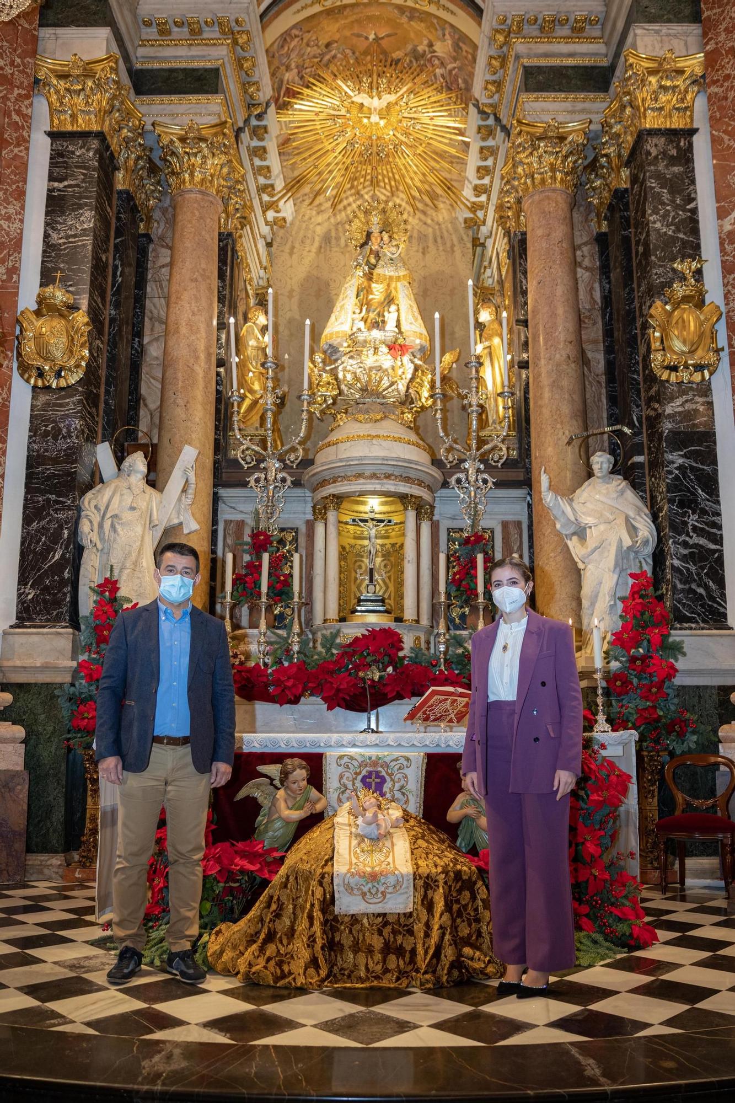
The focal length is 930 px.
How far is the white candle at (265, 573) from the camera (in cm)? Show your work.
Edge pixels: (265, 551), (263, 601)
Physical span ≈ 34.8 cm
Span in pixels = sqrt((265 - 263)^2 + (601 - 551)^2) = 50 px
Depth = focal length * physical span / span in pixels = 930 * 34.8 / 50 = 647.3 cm
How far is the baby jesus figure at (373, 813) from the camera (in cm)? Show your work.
Edge pixels: (353, 813), (402, 813)
Physical span ≈ 23.0 cm
Span in pixels = 402 - 353 = 49 px
Depth = focal length * physical span / span in pixels = 930 * 23.0 / 49 = 436.5 cm
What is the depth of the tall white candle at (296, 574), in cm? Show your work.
Edge pixels: (297, 552), (296, 597)
Physical span ≈ 33.3 cm
Span in pixels = sqrt((297 - 296)^2 + (597 - 552)^2) = 45 px
Depth = focal length * physical span / span in pixels = 930 * 33.3 / 45 = 688.2 cm
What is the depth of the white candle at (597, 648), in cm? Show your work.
Edge pixels: (596, 618), (598, 671)
Physical span ≈ 30.2 cm
Span in pixels = sqrt((598 - 596)^2 + (671 - 618)^2) = 53 px
Depth = focal length * physical span / span in pixels = 930 * 30.2 / 53 = 529.9 cm
